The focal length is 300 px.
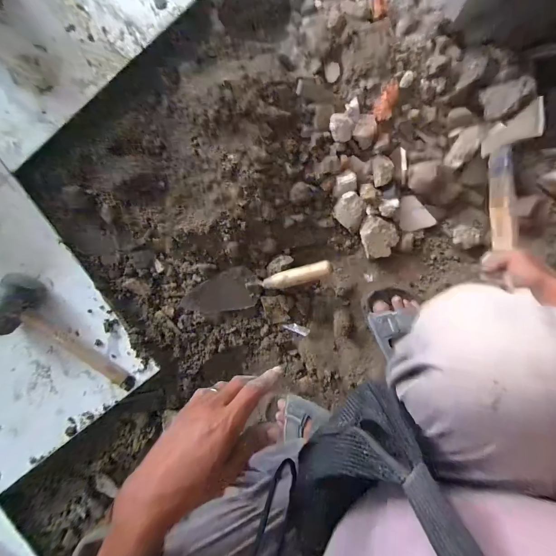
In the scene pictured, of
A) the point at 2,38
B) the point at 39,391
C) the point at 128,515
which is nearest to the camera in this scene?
the point at 128,515

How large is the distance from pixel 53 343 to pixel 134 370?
18.9 cm

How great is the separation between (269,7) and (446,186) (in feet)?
1.60

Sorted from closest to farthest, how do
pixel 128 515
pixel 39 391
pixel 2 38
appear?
pixel 128 515 < pixel 2 38 < pixel 39 391

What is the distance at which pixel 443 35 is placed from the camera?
0.52m

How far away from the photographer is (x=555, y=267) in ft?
1.89

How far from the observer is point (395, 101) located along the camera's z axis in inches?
21.30

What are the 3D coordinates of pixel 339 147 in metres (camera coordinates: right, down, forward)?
(0.119, -0.252, 0.571)

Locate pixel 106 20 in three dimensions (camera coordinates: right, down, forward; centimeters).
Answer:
(-32.6, -48.9, 56.2)

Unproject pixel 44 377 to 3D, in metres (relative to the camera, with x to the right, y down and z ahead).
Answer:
(-0.488, 0.208, 0.619)

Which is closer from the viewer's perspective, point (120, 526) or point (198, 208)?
point (120, 526)

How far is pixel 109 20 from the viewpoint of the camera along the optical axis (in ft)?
1.84

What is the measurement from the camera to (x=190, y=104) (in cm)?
56.9

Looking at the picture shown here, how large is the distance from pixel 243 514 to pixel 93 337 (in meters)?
0.45

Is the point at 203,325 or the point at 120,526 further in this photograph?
the point at 203,325

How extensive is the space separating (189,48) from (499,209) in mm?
636

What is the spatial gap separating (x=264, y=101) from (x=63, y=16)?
0.44 m

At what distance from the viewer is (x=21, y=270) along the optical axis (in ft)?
2.45

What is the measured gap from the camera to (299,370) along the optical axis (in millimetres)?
634

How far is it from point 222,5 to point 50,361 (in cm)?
79.1

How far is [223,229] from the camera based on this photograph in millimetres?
575

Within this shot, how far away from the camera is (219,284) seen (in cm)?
61.2

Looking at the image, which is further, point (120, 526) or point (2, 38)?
point (2, 38)
